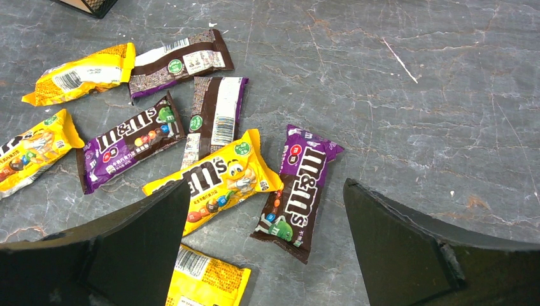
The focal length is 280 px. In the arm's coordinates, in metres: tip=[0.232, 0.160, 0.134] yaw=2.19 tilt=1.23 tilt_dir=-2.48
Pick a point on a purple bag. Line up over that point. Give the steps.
Purple bag: pixel (299, 192)
Going straight down, the gripper lands at: (277, 210)
Error right in the picture ≈ 0.020 m
Error up in the picture ≈ 0.015 m
Picture right, in the arm's axes = (cos(yaw), sin(yaw)) = (cos(2.19), sin(2.19)) = (-0.580, 0.814)
Picture up, in the arm's axes = (-sin(yaw), cos(yaw)) = (-0.814, -0.580)
Move = error right · picture right + error up · picture up = 0.020 · (-0.580, 0.814) + 0.015 · (-0.814, -0.580) = (-0.024, 0.008) m
New position = tip + move = (0.232, 0.160) + (-0.024, 0.008) = (0.208, 0.168) m
Length of the move = √((-0.024)² + 0.008²) = 0.025 m
Lined up before moving (within 0.02 m)? 0.025 ≥ 0.02, so no
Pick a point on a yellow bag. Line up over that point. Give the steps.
Yellow bag: pixel (217, 179)
Going straight down, the gripper lands at: (277, 210)
Error right in the picture ≈ -0.055 m
Error up in the picture ≈ 0.029 m
Picture right, in the arm's axes = (cos(yaw), sin(yaw)) = (cos(2.19), sin(2.19)) = (-0.580, 0.814)
Picture up, in the arm's axes = (-sin(yaw), cos(yaw)) = (-0.814, -0.580)
Move = error right · picture right + error up · picture up = -0.055 · (-0.580, 0.814) + 0.029 · (-0.814, -0.580) = (0.008, -0.062) m
New position = tip + move = (0.232, 0.160) + (0.008, -0.062) = (0.240, 0.098) m
Length of the move = √(0.008² + (-0.062)²) = 0.063 m
Lined up before moving (within 0.02 m)? 0.063 ≥ 0.02, so no
